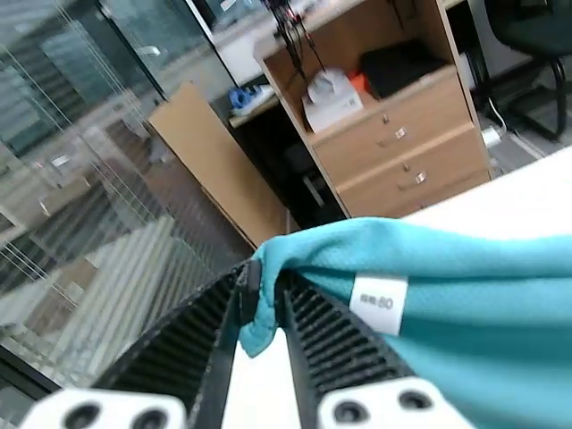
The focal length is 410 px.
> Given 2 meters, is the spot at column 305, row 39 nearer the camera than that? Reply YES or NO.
YES
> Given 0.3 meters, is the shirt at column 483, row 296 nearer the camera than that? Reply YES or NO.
YES
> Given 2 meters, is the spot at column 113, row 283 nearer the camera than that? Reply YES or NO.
YES
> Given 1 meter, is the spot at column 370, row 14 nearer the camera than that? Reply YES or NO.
NO
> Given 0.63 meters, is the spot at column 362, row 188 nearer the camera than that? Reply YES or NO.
NO
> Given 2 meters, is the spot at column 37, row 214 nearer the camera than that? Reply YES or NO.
YES
